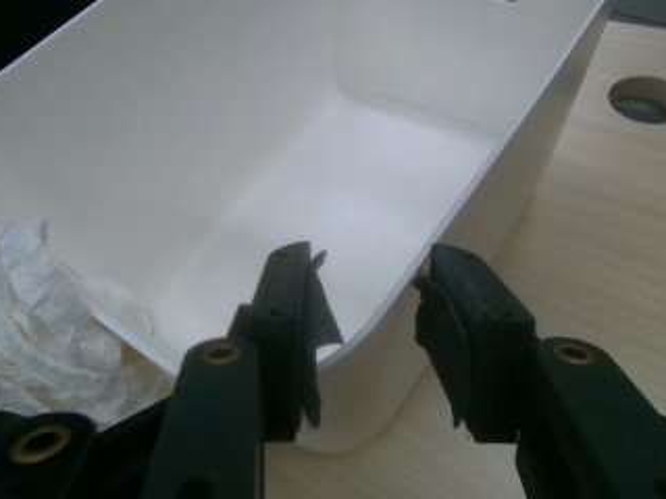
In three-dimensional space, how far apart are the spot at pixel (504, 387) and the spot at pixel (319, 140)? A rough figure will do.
27 centimeters
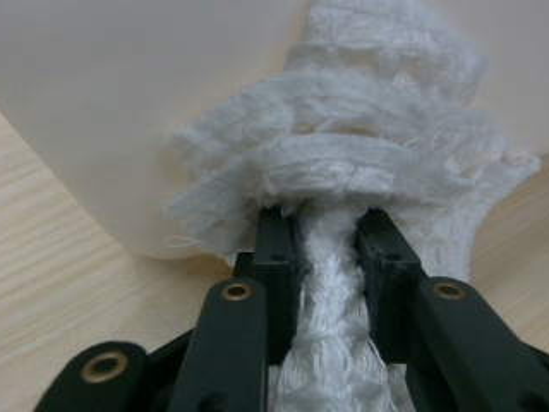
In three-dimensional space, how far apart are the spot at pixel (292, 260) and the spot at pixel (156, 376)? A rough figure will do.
3 centimeters
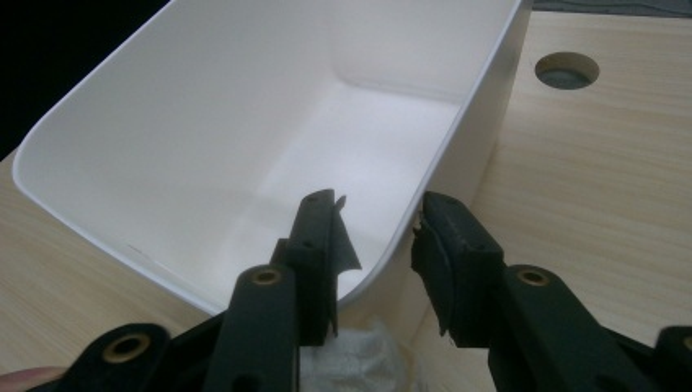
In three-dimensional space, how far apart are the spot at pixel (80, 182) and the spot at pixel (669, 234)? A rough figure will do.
35 centimeters
